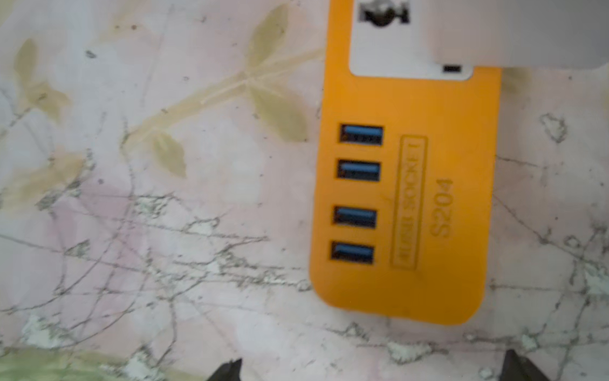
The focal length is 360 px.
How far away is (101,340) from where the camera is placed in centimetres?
17.5

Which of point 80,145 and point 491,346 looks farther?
point 80,145

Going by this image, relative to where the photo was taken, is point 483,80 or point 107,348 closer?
point 483,80

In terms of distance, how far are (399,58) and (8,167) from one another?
18.4 cm

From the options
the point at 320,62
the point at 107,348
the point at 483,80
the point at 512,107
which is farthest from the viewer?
the point at 107,348

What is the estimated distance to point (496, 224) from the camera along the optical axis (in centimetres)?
11.7

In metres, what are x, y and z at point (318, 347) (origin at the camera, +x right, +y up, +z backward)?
(0.006, -0.055, -0.141)

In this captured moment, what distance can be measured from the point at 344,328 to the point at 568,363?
7.8cm

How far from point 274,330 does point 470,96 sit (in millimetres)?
108

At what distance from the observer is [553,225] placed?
110 millimetres

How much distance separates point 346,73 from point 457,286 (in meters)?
0.064

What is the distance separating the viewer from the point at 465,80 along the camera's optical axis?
3.61 inches

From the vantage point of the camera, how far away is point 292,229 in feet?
0.471

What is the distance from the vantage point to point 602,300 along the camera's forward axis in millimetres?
106

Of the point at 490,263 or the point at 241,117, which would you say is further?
the point at 241,117

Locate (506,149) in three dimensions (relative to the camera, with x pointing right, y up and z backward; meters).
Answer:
(0.070, 0.013, -0.115)

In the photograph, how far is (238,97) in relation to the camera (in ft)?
0.493

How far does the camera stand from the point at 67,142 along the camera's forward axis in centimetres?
17.9

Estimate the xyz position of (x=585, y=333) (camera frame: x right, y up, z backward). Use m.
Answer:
(0.093, -0.045, -0.108)

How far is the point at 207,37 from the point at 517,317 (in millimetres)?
154

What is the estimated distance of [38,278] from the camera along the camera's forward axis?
0.608 ft

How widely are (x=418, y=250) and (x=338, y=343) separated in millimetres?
58

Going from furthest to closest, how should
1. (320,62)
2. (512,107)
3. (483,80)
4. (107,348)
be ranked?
(107,348) → (320,62) → (512,107) → (483,80)
